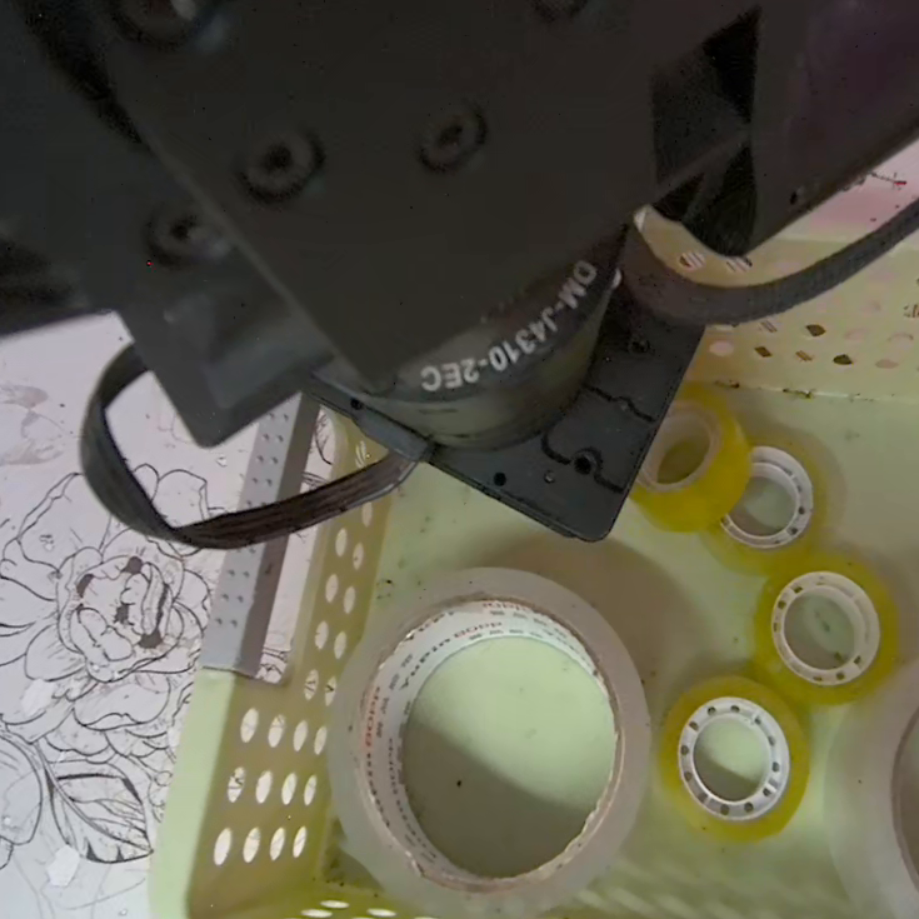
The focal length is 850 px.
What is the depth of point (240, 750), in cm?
22.7
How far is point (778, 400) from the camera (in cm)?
32.8
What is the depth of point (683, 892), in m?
0.278
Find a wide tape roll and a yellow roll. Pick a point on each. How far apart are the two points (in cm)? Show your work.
Wide tape roll: at (485, 603), depth ≈ 26.7 cm
Yellow roll: at (727, 702), depth ≈ 28.4 cm
Offset in the image plane ≈ 8.6 cm
Depth offset = 28.4 - 26.7 = 1.7 cm
Straight-line distance = √(offset in the image plane² + depth offset²) = √(8.6² + 1.7²) = 8.8 cm
